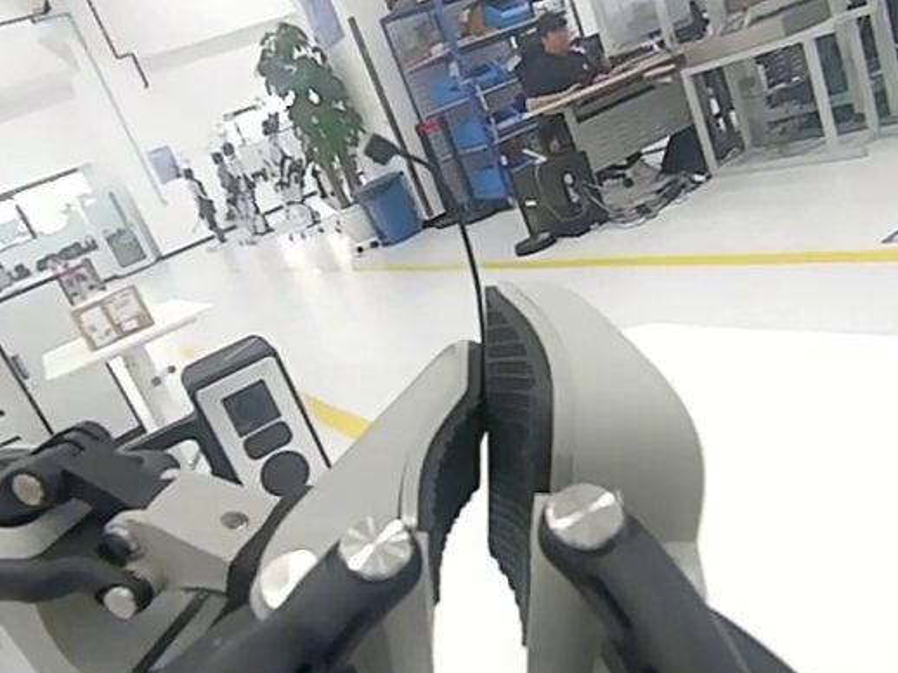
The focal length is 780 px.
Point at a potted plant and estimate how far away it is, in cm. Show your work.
Pixel: (297, 73)
Edges: (270, 30), (358, 176)
Span in pixels = √((358 - 270)² + (176 - 30)²) = 170 px
Actual span ≈ 118.4 cm
Depth = focal length · actual span / span in pixels = 780 · 118.4 / 170 = 543.2 cm
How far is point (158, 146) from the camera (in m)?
6.482
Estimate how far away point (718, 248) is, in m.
3.156
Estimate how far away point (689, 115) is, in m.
4.291
